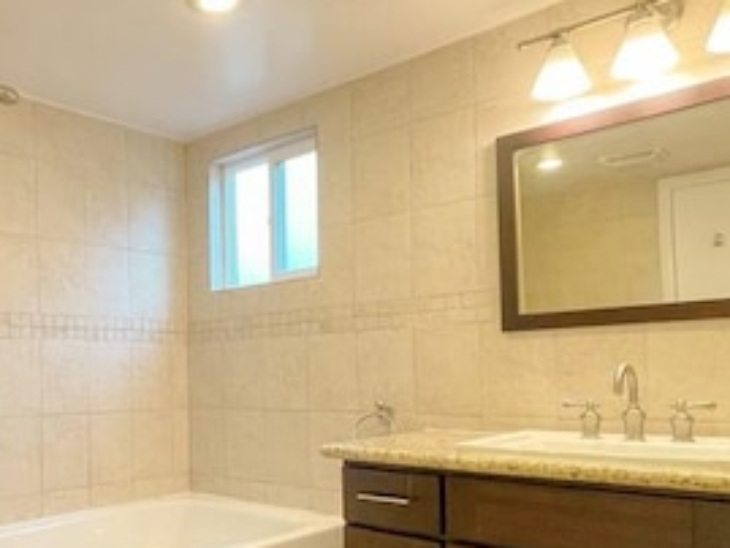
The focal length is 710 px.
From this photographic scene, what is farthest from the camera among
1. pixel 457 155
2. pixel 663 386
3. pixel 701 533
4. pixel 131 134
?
pixel 131 134

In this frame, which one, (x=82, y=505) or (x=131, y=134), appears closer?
(x=82, y=505)

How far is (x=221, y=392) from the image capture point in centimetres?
305

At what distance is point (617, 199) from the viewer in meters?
2.33

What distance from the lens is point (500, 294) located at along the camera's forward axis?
2.44 metres

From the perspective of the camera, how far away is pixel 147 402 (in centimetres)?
295

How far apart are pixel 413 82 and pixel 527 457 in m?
1.45

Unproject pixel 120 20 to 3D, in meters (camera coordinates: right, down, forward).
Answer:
(-0.76, -0.78, 2.19)

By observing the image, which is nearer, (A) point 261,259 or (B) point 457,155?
(B) point 457,155

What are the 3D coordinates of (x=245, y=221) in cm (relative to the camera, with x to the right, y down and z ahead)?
(-56, -23, 325)

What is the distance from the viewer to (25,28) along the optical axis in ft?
7.03

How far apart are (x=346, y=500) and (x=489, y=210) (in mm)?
1065

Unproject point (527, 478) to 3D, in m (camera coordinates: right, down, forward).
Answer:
(0.35, 0.48, 1.72)

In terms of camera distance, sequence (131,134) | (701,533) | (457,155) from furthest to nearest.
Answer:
(131,134) > (457,155) > (701,533)

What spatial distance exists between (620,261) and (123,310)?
182 centimetres

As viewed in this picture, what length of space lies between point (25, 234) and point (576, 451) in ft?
6.59

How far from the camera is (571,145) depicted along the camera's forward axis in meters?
2.40

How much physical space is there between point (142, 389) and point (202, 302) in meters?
0.49

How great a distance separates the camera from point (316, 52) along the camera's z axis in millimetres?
2599

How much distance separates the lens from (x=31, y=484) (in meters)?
2.43

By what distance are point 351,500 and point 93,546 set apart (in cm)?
121

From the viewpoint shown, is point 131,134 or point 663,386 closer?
point 663,386

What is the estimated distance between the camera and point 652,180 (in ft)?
7.52
